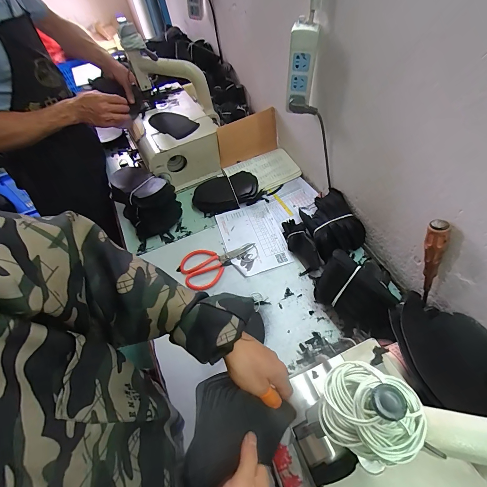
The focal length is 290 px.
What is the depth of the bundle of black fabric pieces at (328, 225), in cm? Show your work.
Endpoints: (329, 189), (358, 248)
Physical size ≈ 16.2 cm
Apparent size = sqrt((358 - 329)^2 + (248 - 189)^2) = 66 px
Depth = focal length * physical size / apparent size = 290 * 16.2 / 66 = 71.2 cm
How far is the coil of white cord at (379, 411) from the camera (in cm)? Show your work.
Endpoints: (326, 376), (417, 453)
Physical size ≈ 9.2 cm
Apparent size = sqrt((417 - 326)^2 + (453 - 376)^2) = 119 px
Depth = focal length * physical size / apparent size = 290 * 9.2 / 119 = 22.4 cm
